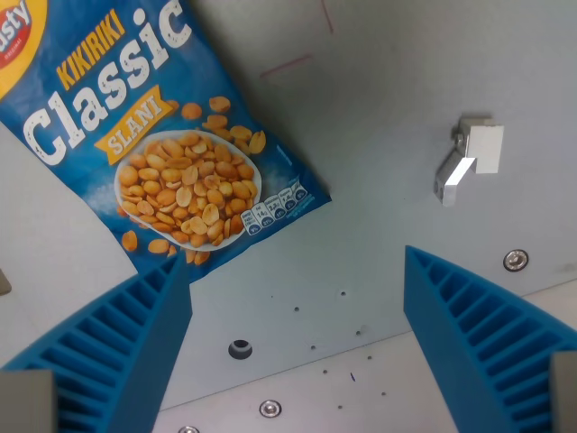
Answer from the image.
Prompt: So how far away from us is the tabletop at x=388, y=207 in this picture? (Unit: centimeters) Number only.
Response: 37.1

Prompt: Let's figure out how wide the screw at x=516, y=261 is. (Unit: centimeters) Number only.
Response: 1.8

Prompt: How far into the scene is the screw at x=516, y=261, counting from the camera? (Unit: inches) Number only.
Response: 15.4

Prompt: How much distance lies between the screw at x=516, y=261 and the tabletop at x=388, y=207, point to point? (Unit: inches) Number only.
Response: 4.0

